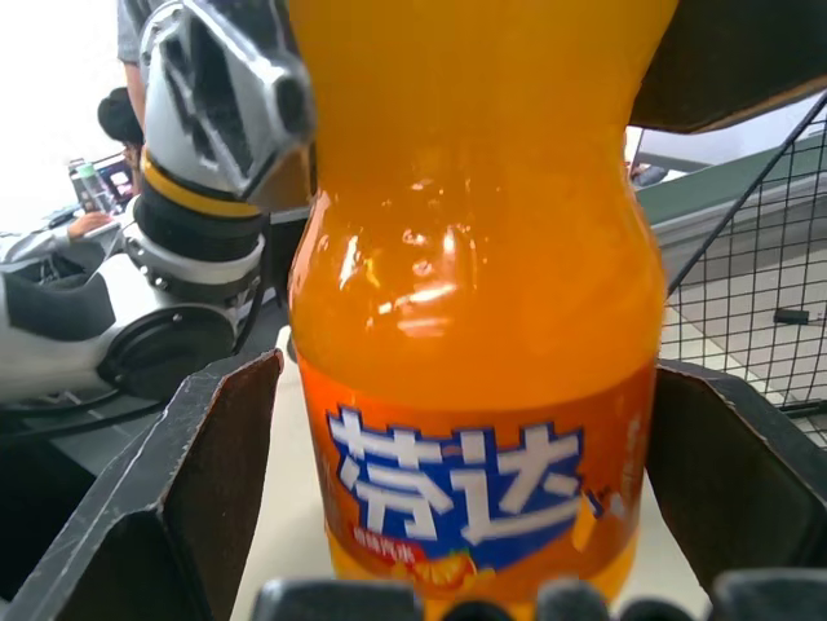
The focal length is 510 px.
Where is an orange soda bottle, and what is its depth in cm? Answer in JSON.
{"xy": [478, 290], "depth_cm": 5.9}
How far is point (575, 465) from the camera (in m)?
0.065
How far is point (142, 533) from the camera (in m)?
0.055
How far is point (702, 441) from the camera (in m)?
0.073
